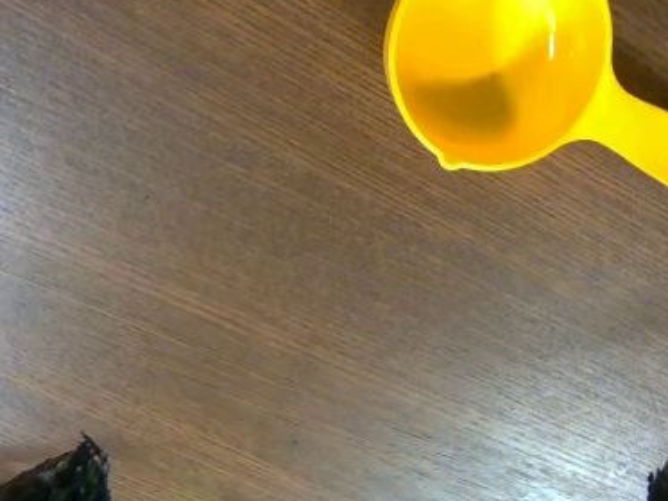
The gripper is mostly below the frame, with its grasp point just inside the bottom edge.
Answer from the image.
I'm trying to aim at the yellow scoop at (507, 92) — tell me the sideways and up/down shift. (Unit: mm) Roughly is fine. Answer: right by 40; up by 45
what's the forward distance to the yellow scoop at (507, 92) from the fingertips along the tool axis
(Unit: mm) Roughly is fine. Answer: 129
